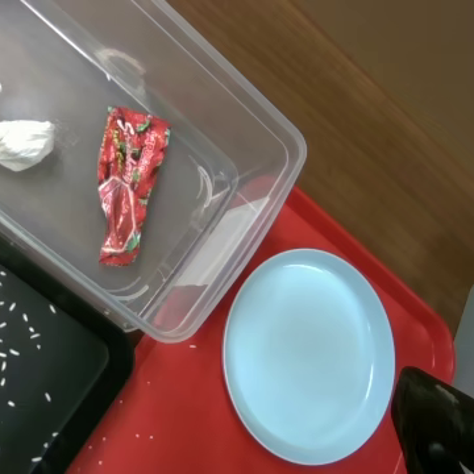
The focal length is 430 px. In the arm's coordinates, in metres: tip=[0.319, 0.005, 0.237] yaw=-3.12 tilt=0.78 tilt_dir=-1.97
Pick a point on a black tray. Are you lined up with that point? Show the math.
Black tray: at (78, 369)
Going straight down, the gripper lands at: (63, 355)
Offset right in the image ≈ 0.012 m
Offset up in the image ≈ -0.009 m
Image right, in the arm's axes = (cos(yaw), sin(yaw)) = (cos(-3.12), sin(-3.12)) = (-1.000, -0.022)
Image up, in the arm's axes = (-sin(yaw), cos(yaw)) = (0.022, -1.000)
Move = offset right × image right + offset up × image up = 0.012 × (-1.000, -0.022) + (-0.009) × (0.022, -1.000) = (-0.012, 0.009) m
Goal = tip + move = (0.319, 0.005) + (-0.012, 0.009) = (0.307, 0.014) m
Distance to move = √((-0.012)² + 0.009²) = 0.015 m
Lined up (within 0.02 m)? 0.015 < 0.02, so yes
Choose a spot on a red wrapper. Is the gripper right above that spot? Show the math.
Red wrapper: at (137, 133)
Going straight down, the gripper lands at: (63, 355)
Offset right in the image ≈ 0.045 m
Offset up in the image ≈ 0.183 m
Image right, in the arm's axes = (cos(yaw), sin(yaw)) = (cos(-3.12), sin(-3.12)) = (-1.000, -0.022)
Image up, in the arm's axes = (-sin(yaw), cos(yaw)) = (0.022, -1.000)
Move = offset right × image right + offset up × image up = 0.045 × (-1.000, -0.022) + 0.183 × (0.022, -1.000) = (-0.041, -0.184) m
Goal = tip + move = (0.319, 0.005) + (-0.041, -0.184) = (0.278, -0.179) m
Distance to move = √((-0.041)² + (-0.184)²) = 0.189 m
Lined up (within 0.02 m)? 0.189 ≥ 0.02, so no
